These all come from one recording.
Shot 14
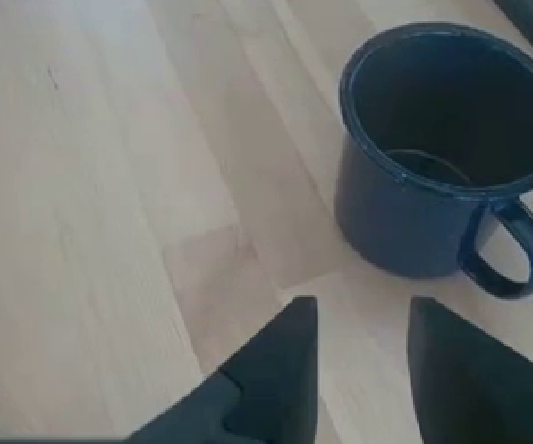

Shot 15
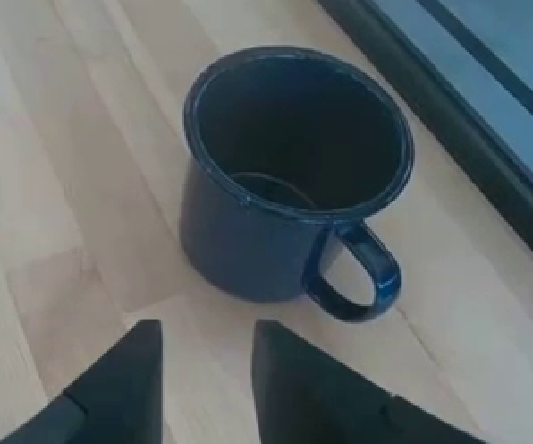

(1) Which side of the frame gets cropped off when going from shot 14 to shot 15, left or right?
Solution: Left
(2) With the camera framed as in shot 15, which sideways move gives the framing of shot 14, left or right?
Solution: Left
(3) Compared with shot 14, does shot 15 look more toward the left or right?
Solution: Right
